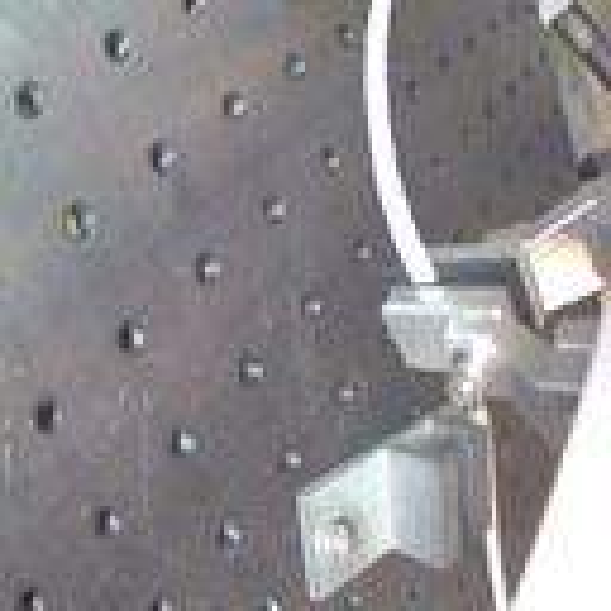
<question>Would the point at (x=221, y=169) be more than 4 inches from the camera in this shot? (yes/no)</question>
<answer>yes</answer>
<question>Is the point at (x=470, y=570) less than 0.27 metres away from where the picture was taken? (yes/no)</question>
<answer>yes</answer>
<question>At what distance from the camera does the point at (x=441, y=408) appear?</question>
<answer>Depth: 185 millimetres.</answer>
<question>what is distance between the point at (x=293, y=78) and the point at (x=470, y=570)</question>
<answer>It comes to 169 millimetres.</answer>
